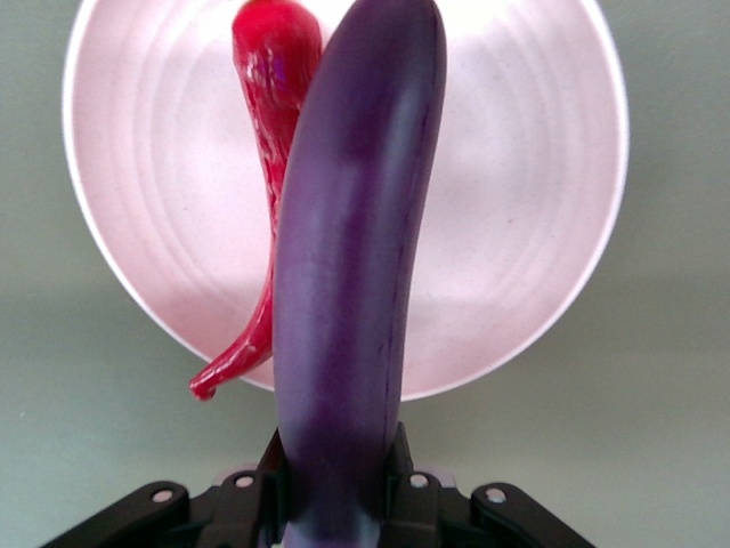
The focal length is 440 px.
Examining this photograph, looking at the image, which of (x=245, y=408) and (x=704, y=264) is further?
(x=245, y=408)

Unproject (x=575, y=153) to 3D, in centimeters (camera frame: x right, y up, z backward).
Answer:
(7.3, 4.4, -15.5)

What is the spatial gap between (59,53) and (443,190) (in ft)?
0.503

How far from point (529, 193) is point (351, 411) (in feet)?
0.363

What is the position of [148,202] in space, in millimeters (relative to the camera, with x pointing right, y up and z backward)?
(-88, 31, -177)

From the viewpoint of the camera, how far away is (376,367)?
107mm

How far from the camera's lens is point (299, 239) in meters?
0.098

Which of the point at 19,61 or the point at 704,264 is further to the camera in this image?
the point at 704,264

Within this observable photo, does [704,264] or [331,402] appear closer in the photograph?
[331,402]

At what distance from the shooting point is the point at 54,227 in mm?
201

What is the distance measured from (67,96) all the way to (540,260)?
0.584 feet

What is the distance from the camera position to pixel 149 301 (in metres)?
0.188

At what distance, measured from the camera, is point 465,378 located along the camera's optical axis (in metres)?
0.198

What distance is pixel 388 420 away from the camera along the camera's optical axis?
0.119 meters

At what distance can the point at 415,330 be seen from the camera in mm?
203

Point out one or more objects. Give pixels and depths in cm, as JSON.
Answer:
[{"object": "eggplant", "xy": [354, 285], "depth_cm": 9.8}, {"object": "red chili", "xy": [269, 170], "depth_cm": 14.9}, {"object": "plate", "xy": [526, 227], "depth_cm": 17.5}]

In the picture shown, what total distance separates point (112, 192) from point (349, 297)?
0.401 feet

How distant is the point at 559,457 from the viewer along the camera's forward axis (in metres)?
0.258
